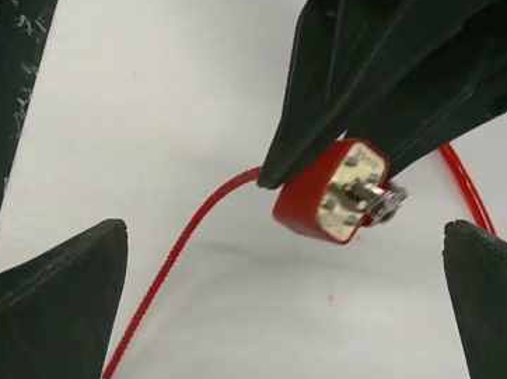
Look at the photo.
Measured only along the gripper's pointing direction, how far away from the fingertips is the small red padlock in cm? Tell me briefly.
About 1.7 centimetres, forward only.

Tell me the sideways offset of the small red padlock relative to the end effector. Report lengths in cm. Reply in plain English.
1.0 centimetres right to line up with the small red padlock.

